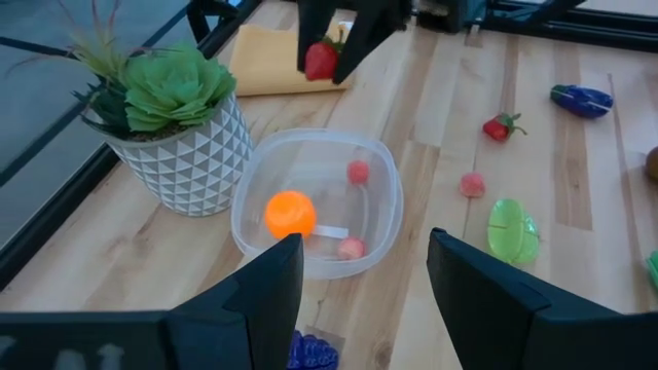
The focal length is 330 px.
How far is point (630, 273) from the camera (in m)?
0.334
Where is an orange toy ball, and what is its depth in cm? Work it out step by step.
Location: (291, 216)
Edge pixels: (264, 216), (314, 212)
Apparent size = √((314 - 264)² + (216 - 212)²) = 50 px
Physical size ≈ 5.1 cm
Depth = focal length × physical size / apparent size = 330 × 5.1 / 50 = 33.7 cm
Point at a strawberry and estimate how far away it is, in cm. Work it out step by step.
Location: (499, 127)
Edge pixels: (499, 115), (507, 138)
Apparent size = √((507 - 499)² + (138 - 115)²) = 24 px
Physical size ≈ 3.2 cm
Depth = focal length × physical size / apparent size = 330 × 3.2 / 24 = 44.0 cm
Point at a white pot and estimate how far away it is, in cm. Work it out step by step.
Location: (188, 164)
Edge pixels: (143, 181), (252, 144)
Apparent size = √((252 - 143)² + (181 - 144)²) = 115 px
Physical size ≈ 11.8 cm
Depth = focal length × physical size / apparent size = 330 × 11.8 / 115 = 33.9 cm
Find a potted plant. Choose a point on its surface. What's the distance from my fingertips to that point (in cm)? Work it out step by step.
Where the fingertips would meet: at (363, 246), depth ≈ 11.0 cm
Potted plant: at (168, 118), depth ≈ 28.8 cm
Ahead = object depth - fingertip depth = 28.8 - 11.0 = 17.8 cm
Right of the fingertips ≈ -15.3 cm
Down from the fingertips ≈ -8.0 cm
Straight-line distance = √(ahead² + right² + down²) = √(17.8² + (-15.3)² + (-8.0)²) = 24.8 cm
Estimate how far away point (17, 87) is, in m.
2.083
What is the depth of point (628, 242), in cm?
35.3
